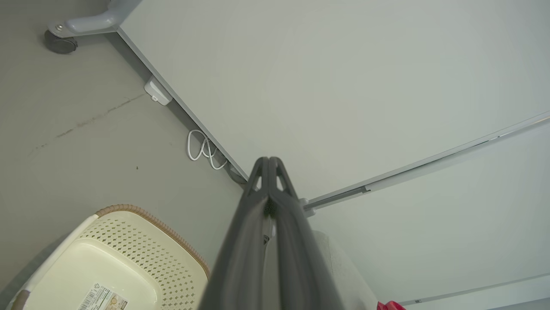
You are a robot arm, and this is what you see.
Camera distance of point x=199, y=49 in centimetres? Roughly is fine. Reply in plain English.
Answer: It's 65 centimetres away.
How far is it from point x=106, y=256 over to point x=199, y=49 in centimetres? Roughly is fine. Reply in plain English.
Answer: Estimated: 59 centimetres.
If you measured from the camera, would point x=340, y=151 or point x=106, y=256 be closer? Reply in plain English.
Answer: Point x=106, y=256 is closest.
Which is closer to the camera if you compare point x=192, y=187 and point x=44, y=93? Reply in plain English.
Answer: Point x=44, y=93 is in front.
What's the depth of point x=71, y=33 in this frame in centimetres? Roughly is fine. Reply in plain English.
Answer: The camera is 49 centimetres from point x=71, y=33.
